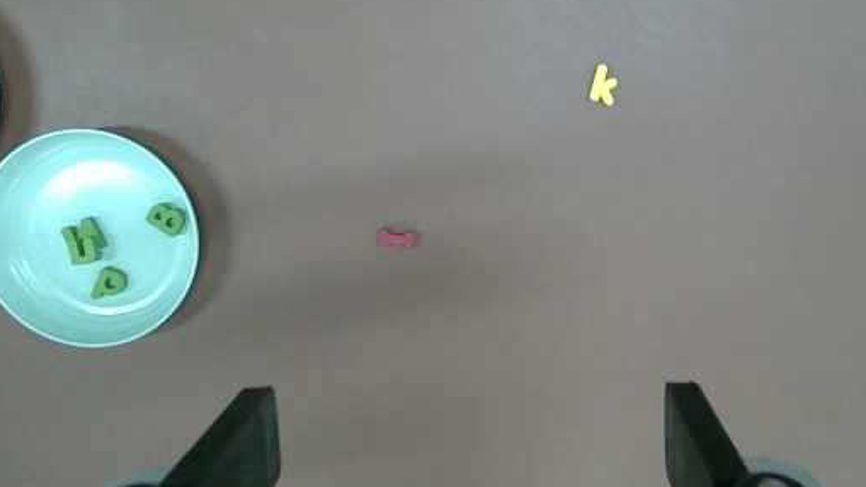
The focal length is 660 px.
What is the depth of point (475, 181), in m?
0.607
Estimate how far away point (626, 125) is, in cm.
60.3
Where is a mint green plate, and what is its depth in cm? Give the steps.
Pixel: (63, 177)
Edge pixels: (86, 130), (86, 346)
Size in pixels = 346 - 130 = 216 px
True size ≈ 19.8 cm
Distance = focal length * true size / size in pixels = 660 * 19.8 / 216 = 60.5 cm
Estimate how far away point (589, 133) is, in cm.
60.4
